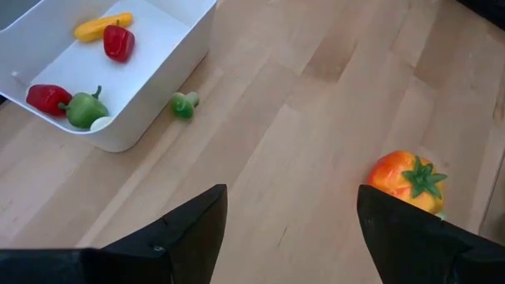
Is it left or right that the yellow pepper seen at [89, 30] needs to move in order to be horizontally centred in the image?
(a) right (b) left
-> (a)
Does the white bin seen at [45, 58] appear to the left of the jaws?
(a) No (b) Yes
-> (b)
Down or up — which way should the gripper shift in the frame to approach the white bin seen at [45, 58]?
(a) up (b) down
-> (a)
